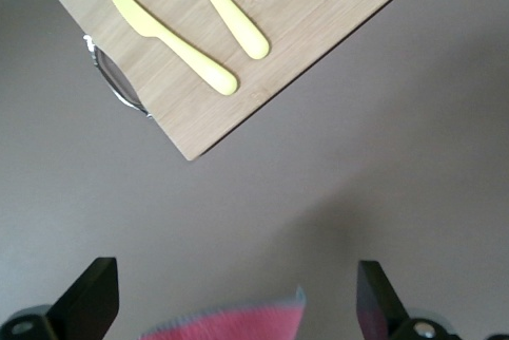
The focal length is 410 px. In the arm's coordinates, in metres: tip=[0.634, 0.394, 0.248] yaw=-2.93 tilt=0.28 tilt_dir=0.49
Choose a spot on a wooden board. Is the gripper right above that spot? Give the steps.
Wooden board: at (306, 4)
Spot straight below the gripper: (323, 134)
Error right in the image ≈ -0.016 m
Error up in the image ≈ 0.121 m
Image right, in the arm's axes = (cos(yaw), sin(yaw)) = (cos(-2.93), sin(-2.93)) = (-0.978, -0.210)
Image up, in the arm's axes = (-sin(yaw), cos(yaw)) = (0.210, -0.978)
Move = error right × image right + error up × image up = -0.016 × (-0.978, -0.210) + 0.121 × (0.210, -0.978) = (0.041, -0.115) m
New position = tip + move = (0.634, 0.394) + (0.041, -0.115) = (0.675, 0.279) m
Distance to move = √(0.041² + (-0.115)²) = 0.122 m
Lined up (within 0.02 m)? 0.122 ≥ 0.02, so no
